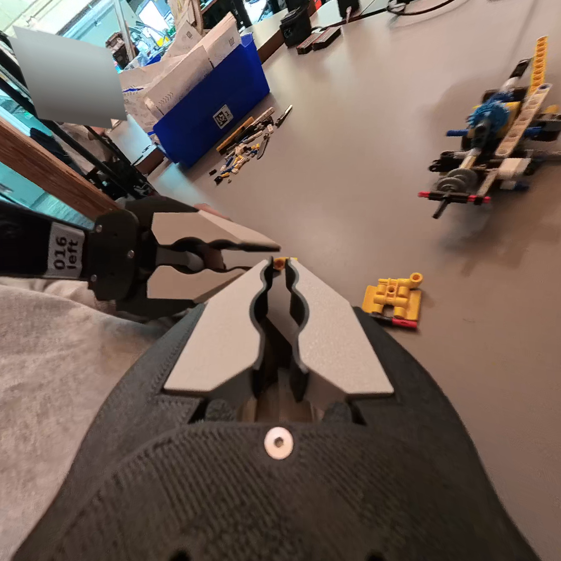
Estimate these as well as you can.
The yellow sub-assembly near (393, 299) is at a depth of 17.8 cm.
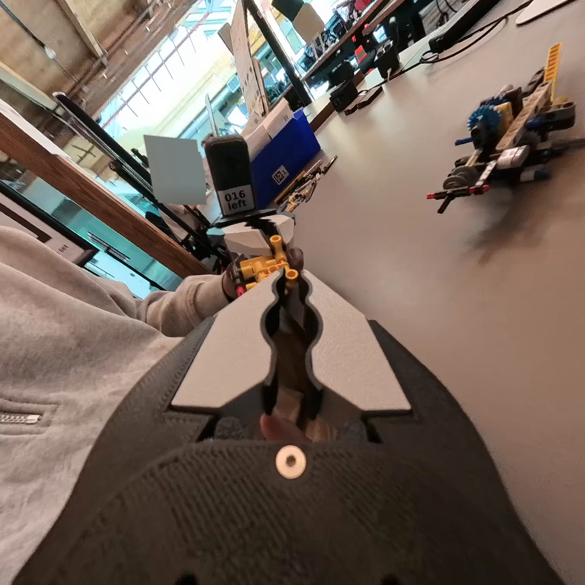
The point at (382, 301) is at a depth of 21.5 cm.
